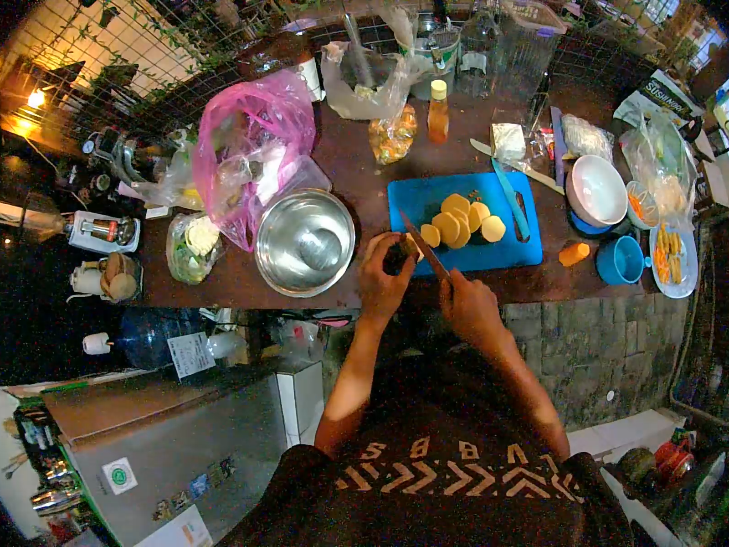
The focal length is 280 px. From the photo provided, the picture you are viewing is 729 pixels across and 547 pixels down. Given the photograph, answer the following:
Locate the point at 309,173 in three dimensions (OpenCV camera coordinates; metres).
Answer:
(-0.120, -0.217, 0.575)

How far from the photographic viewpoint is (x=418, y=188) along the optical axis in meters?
0.523

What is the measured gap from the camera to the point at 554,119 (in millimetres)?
461

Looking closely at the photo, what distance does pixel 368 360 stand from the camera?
43.6cm

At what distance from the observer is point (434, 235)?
0.495 m

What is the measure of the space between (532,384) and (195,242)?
2.495ft

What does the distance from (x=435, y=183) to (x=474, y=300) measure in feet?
0.800

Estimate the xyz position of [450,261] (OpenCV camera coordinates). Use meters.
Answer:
(0.161, -0.024, 0.510)

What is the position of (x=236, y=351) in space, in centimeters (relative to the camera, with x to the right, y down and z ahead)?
(-55.4, 33.3, 108.4)

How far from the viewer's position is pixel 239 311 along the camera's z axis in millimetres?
1055

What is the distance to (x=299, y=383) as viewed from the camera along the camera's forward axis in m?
1.176

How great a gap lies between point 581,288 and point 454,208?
0.307 metres

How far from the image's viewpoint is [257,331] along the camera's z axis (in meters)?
1.120

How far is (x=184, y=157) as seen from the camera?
0.569 meters

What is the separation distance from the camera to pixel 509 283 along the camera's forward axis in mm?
472

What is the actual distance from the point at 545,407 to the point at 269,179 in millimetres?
726
